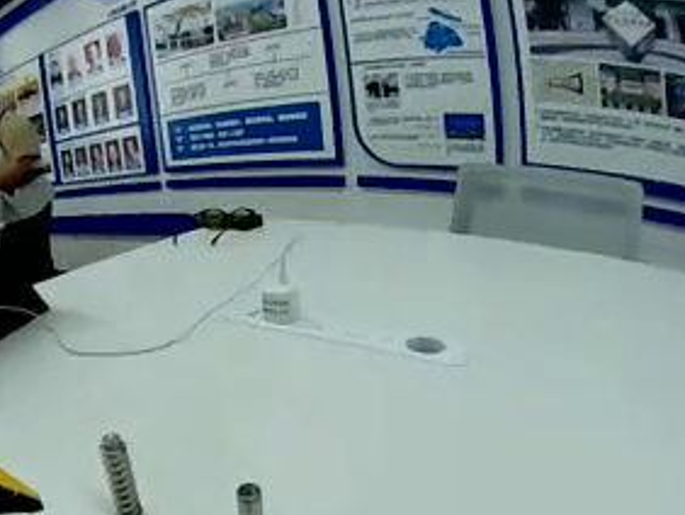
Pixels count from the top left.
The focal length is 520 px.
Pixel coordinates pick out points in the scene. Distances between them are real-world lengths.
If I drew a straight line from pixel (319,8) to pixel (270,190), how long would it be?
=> about 0.99 metres
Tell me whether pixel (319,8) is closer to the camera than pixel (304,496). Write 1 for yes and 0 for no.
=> 0
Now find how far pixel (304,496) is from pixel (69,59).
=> about 3.72 metres
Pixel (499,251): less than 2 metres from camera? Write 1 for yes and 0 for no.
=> 1
